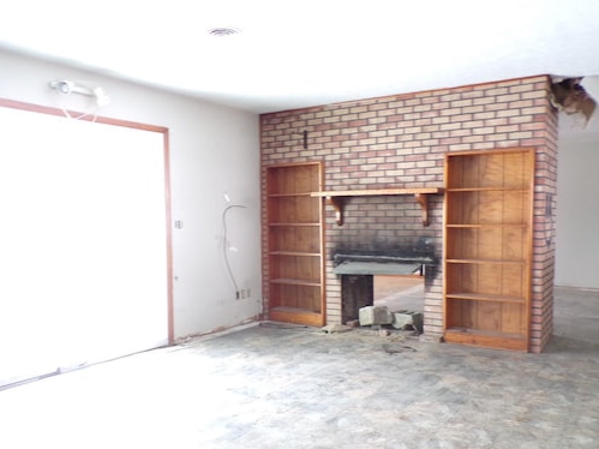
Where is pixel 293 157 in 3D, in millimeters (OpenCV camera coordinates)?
(-69, -807, 6175)

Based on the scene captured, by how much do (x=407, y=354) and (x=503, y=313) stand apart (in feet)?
3.71

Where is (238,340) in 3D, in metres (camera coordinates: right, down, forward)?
(-0.66, 1.25, 5.37)

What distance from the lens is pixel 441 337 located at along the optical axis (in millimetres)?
5117

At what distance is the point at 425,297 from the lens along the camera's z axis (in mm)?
5332

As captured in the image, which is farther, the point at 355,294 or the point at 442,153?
the point at 355,294

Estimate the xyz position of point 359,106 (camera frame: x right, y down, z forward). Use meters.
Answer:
(0.68, -1.32, 5.67)

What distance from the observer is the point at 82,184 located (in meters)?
4.47

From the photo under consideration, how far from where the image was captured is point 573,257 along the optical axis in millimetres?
8961

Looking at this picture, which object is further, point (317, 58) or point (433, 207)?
point (433, 207)

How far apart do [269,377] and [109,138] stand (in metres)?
2.59

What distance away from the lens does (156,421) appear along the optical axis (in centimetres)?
322

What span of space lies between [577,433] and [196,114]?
14.9ft

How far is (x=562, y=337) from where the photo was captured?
5.19 m

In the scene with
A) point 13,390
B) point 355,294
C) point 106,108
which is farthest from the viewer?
point 355,294

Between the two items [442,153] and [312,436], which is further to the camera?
[442,153]

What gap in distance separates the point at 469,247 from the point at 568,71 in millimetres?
1860

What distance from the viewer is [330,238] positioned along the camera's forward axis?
5.94m

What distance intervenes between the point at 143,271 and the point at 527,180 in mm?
3843

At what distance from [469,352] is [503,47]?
2.71 m

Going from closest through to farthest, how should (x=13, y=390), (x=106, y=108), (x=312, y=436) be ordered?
(x=312, y=436), (x=13, y=390), (x=106, y=108)

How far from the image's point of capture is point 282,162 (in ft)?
20.5

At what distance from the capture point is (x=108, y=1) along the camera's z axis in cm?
304
